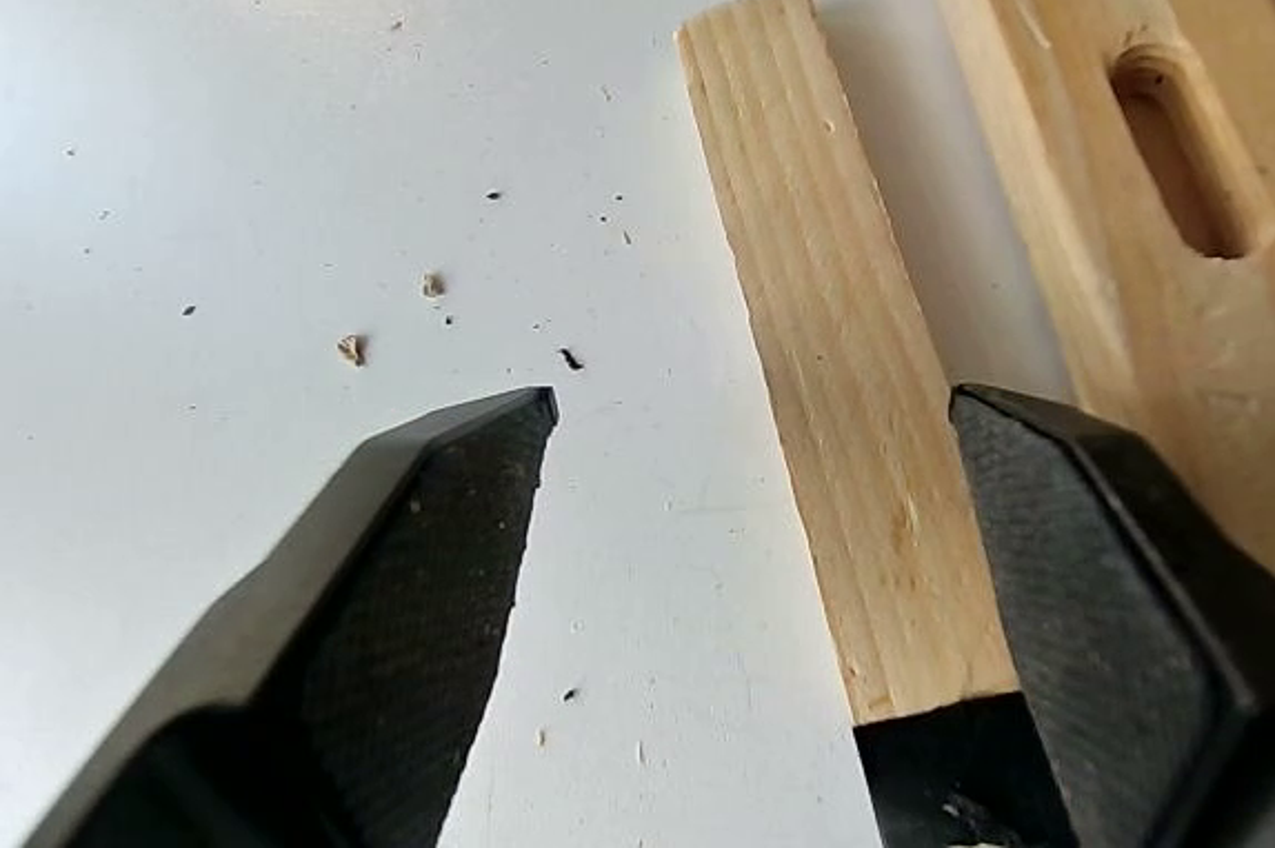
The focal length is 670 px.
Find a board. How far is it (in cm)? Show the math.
Position in the image: (856, 382)
Edge pixels: (764, 371), (925, 329)
Span in pixels = sqrt((925 - 764)**2 + (371 - 329)**2) = 166 px
Real span ~ 2.6 cm
Depth = focal length * real span / span in pixels = 670 * 2.6 / 166 = 10.5 cm
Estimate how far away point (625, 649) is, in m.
0.11
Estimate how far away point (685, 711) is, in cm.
10.5
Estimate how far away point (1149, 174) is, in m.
0.09
